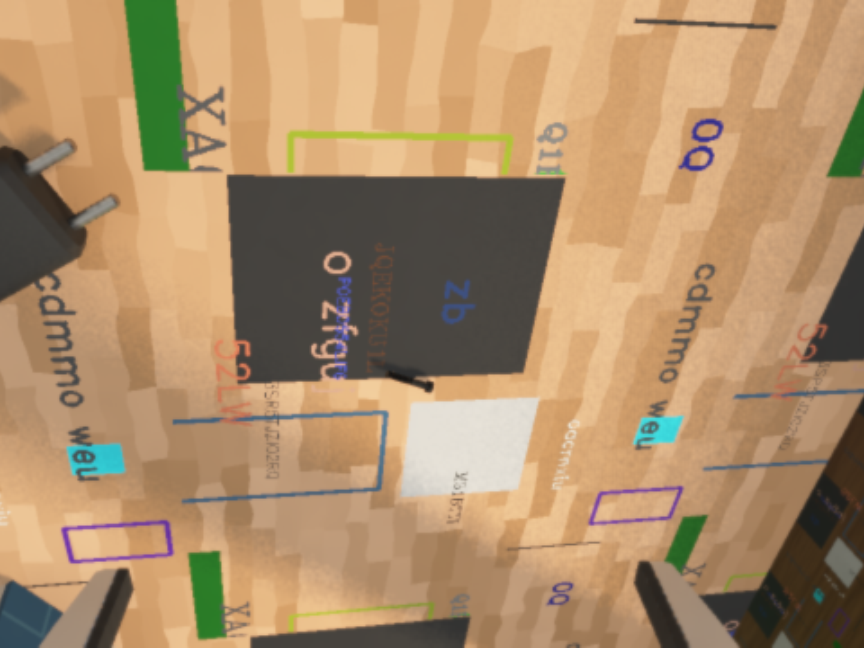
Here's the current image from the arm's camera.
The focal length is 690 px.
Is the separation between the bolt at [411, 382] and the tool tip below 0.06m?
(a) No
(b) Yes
a
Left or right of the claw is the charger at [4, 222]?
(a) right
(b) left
b
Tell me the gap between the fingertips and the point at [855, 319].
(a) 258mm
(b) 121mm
a
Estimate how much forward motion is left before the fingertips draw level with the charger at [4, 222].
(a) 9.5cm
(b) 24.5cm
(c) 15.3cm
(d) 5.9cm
a
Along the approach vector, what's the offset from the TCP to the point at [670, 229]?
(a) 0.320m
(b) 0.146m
b
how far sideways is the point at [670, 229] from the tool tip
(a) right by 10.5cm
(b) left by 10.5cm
a
